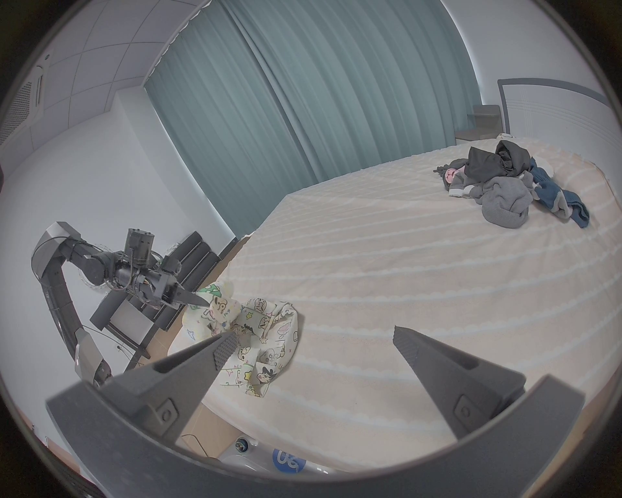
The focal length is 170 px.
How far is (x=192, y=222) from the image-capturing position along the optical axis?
1993 millimetres

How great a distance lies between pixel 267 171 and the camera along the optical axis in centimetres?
173.1

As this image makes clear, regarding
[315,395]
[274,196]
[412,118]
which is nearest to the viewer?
[315,395]

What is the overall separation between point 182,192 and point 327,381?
257.4 centimetres

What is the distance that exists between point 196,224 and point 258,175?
113.4 cm

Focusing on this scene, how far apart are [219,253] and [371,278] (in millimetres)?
2466

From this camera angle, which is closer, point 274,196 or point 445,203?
point 445,203

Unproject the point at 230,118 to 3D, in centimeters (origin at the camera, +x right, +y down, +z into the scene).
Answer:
(-85.1, -138.3, 138.9)

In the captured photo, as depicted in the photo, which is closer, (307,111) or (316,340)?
(316,340)

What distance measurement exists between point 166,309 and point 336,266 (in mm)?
2031

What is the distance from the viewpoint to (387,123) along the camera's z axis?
111.7 centimetres

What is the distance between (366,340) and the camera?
0.944 ft

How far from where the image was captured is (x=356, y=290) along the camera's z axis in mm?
394

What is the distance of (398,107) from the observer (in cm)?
100.6

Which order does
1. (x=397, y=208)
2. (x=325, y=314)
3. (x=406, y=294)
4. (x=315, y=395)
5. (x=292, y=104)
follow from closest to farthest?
(x=315, y=395)
(x=406, y=294)
(x=325, y=314)
(x=397, y=208)
(x=292, y=104)

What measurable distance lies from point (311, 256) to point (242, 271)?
35.3 centimetres

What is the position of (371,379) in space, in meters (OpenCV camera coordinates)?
(0.103, 0.218, 0.229)

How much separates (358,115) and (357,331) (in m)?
1.554

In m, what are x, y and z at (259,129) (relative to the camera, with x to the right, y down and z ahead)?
(-0.517, -1.197, 1.424)

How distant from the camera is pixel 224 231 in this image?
2.403 m

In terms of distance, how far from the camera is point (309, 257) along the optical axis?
1.926 ft

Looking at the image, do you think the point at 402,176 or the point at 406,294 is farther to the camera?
the point at 402,176

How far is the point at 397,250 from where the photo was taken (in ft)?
1.412
